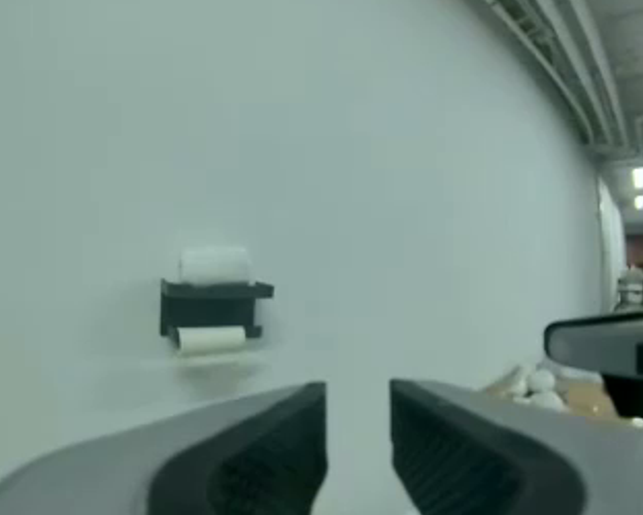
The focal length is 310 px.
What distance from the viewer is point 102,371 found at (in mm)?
426

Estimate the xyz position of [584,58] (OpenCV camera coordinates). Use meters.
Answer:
(1.794, -1.341, 1.456)

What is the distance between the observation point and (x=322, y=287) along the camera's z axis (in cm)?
67.2

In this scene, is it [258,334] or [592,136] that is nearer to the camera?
[258,334]

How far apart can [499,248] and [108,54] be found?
55.13 inches

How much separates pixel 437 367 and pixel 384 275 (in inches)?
15.60

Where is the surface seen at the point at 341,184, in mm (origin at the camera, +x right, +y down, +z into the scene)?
(45, -169, 701)

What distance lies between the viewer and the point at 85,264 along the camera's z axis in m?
0.417

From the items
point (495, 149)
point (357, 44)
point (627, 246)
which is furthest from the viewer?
point (627, 246)

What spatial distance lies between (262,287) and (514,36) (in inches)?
90.68

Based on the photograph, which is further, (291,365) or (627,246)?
(627,246)

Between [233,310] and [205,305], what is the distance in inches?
2.12

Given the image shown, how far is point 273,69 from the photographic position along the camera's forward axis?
594 mm

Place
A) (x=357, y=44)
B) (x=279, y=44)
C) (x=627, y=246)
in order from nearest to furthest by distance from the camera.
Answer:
(x=279, y=44), (x=357, y=44), (x=627, y=246)

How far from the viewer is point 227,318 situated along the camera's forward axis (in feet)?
1.805

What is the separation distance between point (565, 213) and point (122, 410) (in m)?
2.703

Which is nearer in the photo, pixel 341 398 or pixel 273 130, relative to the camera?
pixel 273 130

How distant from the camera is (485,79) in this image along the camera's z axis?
47.05 inches

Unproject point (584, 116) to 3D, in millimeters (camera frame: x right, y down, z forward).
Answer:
(2281, -1199, 2010)

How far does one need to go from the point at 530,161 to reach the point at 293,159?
154.0 cm

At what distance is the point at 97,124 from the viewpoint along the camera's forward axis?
0.417 m

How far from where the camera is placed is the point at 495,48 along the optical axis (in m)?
1.318

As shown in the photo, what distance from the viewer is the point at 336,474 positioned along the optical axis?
0.682m
